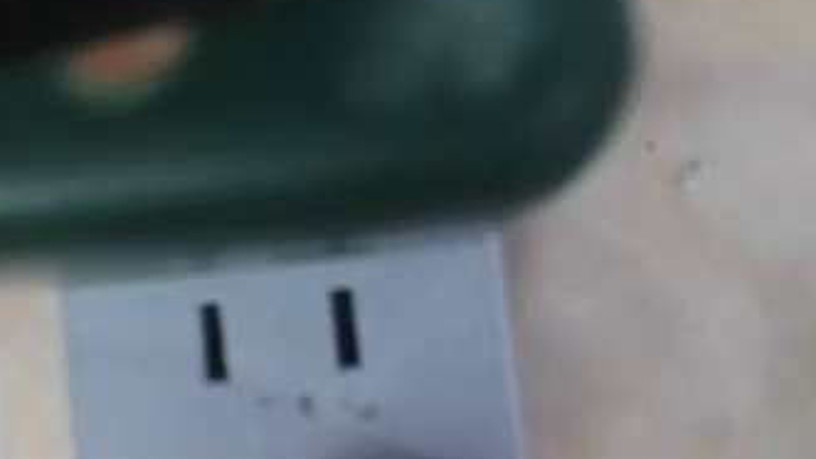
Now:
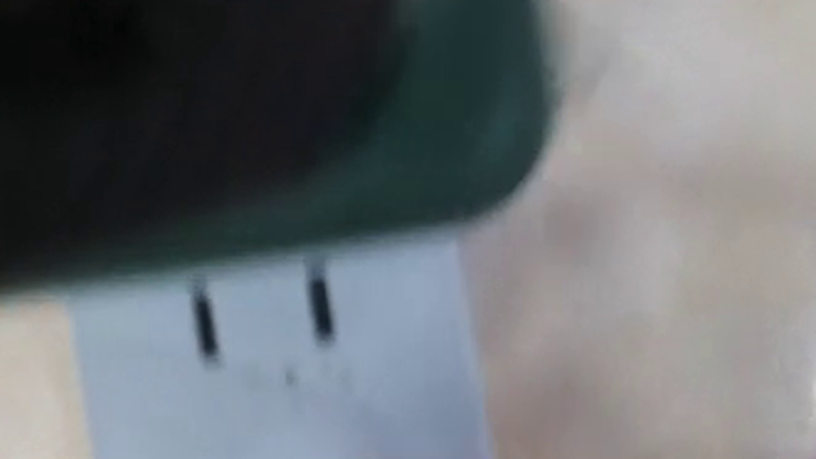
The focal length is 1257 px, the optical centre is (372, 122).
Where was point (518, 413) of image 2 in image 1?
out of view
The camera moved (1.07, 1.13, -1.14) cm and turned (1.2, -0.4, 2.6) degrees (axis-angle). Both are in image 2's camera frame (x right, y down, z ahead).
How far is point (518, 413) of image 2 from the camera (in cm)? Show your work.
Same point in image 1: out of view, so can't triangulate
Depth by eye ≈ 15.8 cm
